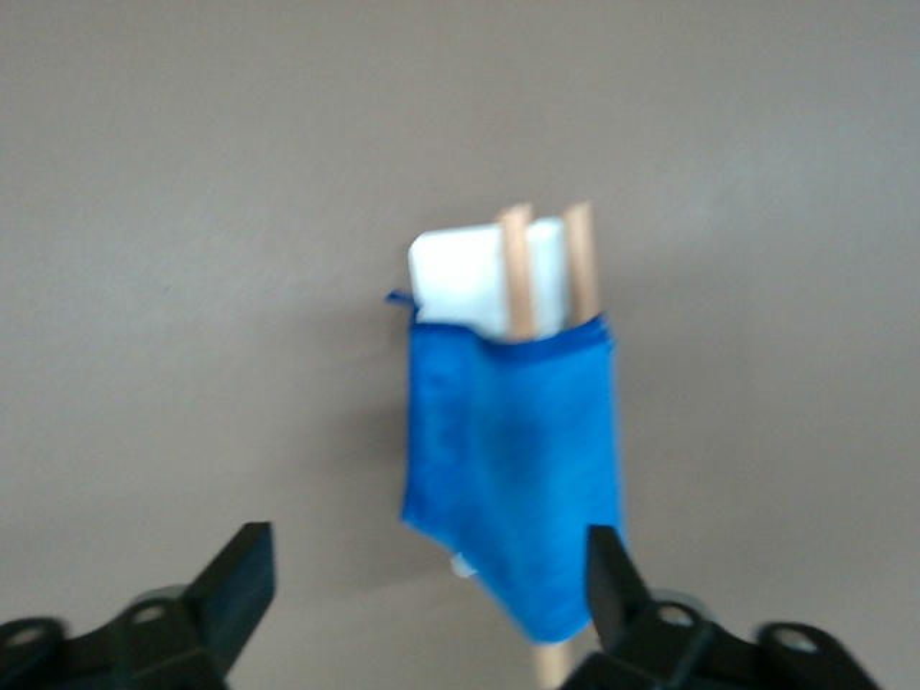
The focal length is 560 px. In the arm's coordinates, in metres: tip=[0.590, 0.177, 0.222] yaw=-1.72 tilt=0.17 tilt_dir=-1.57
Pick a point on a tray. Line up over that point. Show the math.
Tray: pixel (462, 272)
Where the gripper would land: (396, 421)
Gap right in the picture ≈ 0.046 m
Gap up in the picture ≈ 0.101 m
Picture right, in the arm's axes = (cos(yaw), sin(yaw)) = (cos(-1.72), sin(-1.72)) = (-0.149, -0.989)
Picture up, in the arm's axes = (-sin(yaw), cos(yaw)) = (0.989, -0.149)
Move = gap right * picture right + gap up * picture up = 0.046 * (-0.149, -0.989) + 0.101 * (0.989, -0.149) = (0.093, -0.061) m
New position = tip + move = (0.590, 0.177) + (0.093, -0.061) = (0.683, 0.116) m
Length of the move = sqrt(0.093^2 + (-0.061)^2) = 0.111 m
Lined up before the move (within 0.02 m)? 0.111 >= 0.02, so no
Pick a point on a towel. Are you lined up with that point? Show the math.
Towel: pixel (512, 462)
Where the gripper would land: (396, 421)
Gap right in the picture ≈ 0.053 m
Gap up in the picture ≈ -0.003 m
Picture right, in the arm's axes = (cos(yaw), sin(yaw)) = (cos(-1.72), sin(-1.72)) = (-0.149, -0.989)
Picture up, in the arm's axes = (-sin(yaw), cos(yaw)) = (0.989, -0.149)
Move = gap right * picture right + gap up * picture up = 0.053 * (-0.149, -0.989) + (-0.003) * (0.989, -0.149) = (-0.011, -0.052) m
New position = tip + move = (0.590, 0.177) + (-0.011, -0.052) = (0.579, 0.125) m
Length of the move = sqrt((-0.011)^2 + (-0.052)^2) = 0.053 m
Lined up (within 0.02 m)? 0.053 >= 0.02, so no
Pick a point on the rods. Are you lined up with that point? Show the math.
Rods: pixel (515, 272)
Where the gripper would land: (396, 421)
Gap right in the picture ≈ 0.050 m
Gap up in the picture ≈ 0.091 m
Picture right, in the arm's axes = (cos(yaw), sin(yaw)) = (cos(-1.72), sin(-1.72)) = (-0.149, -0.989)
Picture up, in the arm's axes = (-sin(yaw), cos(yaw)) = (0.989, -0.149)
Move = gap right * picture right + gap up * picture up = 0.050 * (-0.149, -0.989) + 0.091 * (0.989, -0.149) = (0.083, -0.063) m
New position = tip + move = (0.590, 0.177) + (0.083, -0.063) = (0.673, 0.114) m
Length of the move = sqrt(0.083^2 + (-0.063)^2) = 0.104 m
Lined up (within 0.02 m)? 0.104 >= 0.02, so no
